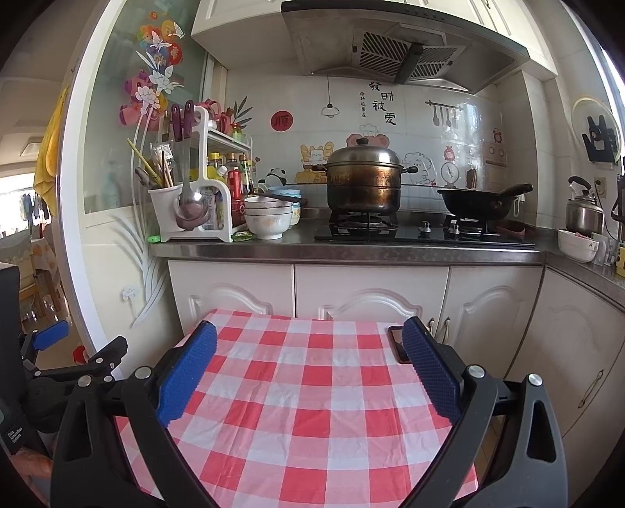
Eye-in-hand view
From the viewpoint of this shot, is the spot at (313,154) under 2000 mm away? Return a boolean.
True
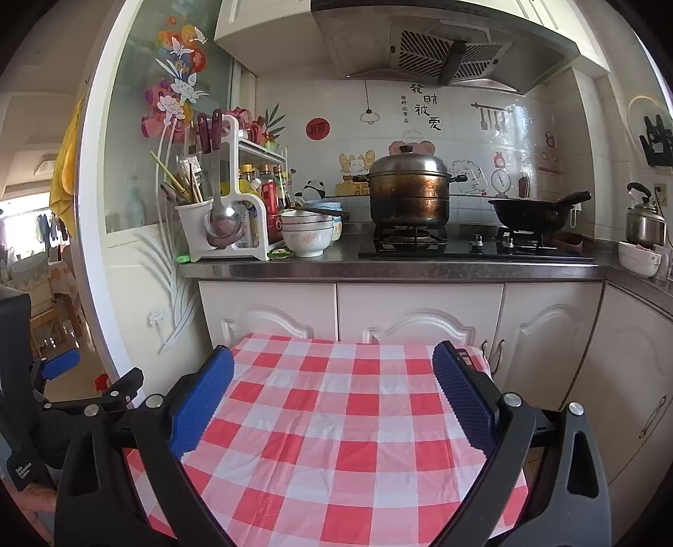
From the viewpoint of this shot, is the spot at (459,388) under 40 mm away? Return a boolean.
False
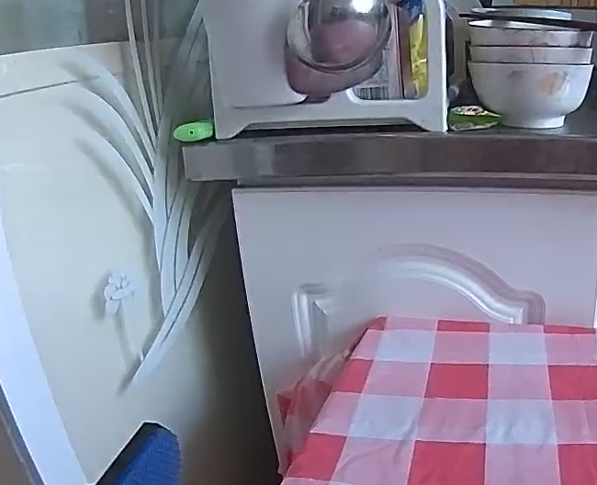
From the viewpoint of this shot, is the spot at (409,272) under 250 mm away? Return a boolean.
False
